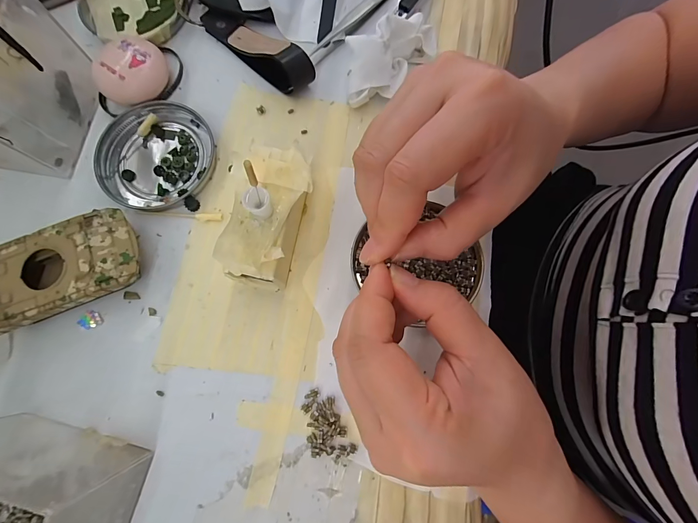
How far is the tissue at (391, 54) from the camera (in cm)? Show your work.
Opposite edges: (391, 12), (391, 98)
True span ≈ 5.9 cm
Span in the image = 98 - 12 = 86 px
Focal length ≈ 330 px
Distance = focal length · true span / span in the image = 330 · 5.9 / 86 = 22.6 cm
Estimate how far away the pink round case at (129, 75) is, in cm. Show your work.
Opposite edges: (91, 71), (168, 71)
True span ≈ 5.4 cm
Span in the image = 168 - 91 = 77 px
Distance = focal length · true span / span in the image = 330 · 5.4 / 77 = 23.1 cm
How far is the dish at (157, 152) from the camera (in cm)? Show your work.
Opposite edges: (93, 156), (216, 156)
True span ≈ 8.5 cm
Span in the image = 216 - 93 = 123 px
Distance = focal length · true span / span in the image = 330 · 8.5 / 123 = 22.8 cm
